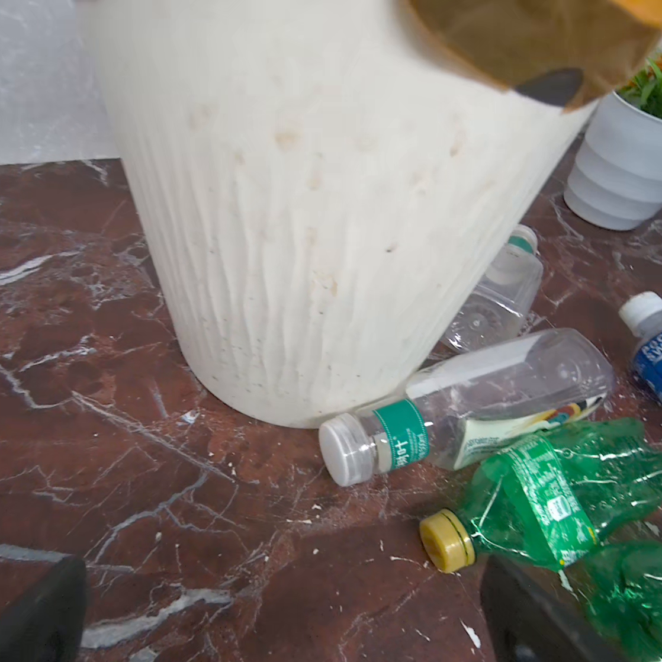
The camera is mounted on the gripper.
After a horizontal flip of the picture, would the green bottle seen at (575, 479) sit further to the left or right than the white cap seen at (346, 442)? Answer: left
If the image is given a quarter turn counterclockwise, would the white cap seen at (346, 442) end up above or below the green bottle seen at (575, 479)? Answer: below
